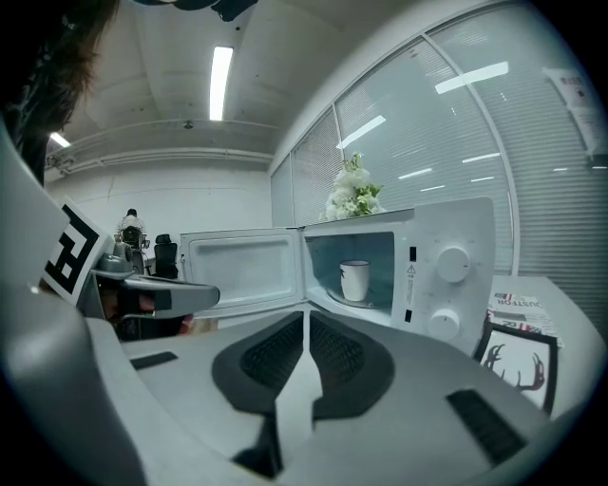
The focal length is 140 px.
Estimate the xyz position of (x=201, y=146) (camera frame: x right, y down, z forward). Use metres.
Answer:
(-2.093, -1.949, 2.259)

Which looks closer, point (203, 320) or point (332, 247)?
point (203, 320)

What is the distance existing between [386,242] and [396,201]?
0.52 meters

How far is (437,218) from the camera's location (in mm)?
131

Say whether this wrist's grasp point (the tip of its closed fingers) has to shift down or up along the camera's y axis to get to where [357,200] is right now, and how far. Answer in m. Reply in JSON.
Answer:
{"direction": "up", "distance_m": 0.141}

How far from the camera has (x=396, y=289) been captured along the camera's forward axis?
210 millimetres

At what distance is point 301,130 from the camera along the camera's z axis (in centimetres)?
173.2

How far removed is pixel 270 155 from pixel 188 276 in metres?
3.13

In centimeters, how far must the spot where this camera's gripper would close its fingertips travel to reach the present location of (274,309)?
35.9

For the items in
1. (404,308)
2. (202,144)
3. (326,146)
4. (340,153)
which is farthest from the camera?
(202,144)

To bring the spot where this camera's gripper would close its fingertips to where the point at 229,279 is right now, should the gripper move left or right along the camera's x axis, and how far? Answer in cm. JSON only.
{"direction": "left", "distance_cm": 20.2}

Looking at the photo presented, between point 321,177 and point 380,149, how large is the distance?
726 mm

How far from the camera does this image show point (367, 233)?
0.845ft

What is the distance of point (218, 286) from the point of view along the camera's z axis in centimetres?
35.6

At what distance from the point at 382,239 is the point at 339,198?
0.29 m

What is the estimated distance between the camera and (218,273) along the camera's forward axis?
357mm

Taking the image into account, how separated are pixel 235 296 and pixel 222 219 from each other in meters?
2.80

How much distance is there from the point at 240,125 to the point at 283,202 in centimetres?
185.4

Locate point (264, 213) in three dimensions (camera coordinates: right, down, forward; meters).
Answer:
(-0.856, -0.617, 3.030)

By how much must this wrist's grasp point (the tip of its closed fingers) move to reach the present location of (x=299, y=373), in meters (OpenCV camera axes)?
(0.000, 0.164, 0.080)

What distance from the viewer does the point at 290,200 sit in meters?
2.17

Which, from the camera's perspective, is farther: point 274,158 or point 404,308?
point 274,158

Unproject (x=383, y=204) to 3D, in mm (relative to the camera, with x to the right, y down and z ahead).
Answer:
(548, -255, 902)

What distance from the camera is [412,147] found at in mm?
655

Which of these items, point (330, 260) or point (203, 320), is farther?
point (330, 260)

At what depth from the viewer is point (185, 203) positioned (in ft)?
7.78

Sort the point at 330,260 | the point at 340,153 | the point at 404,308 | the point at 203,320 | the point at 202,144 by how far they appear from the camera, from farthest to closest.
the point at 202,144 → the point at 340,153 → the point at 330,260 → the point at 203,320 → the point at 404,308
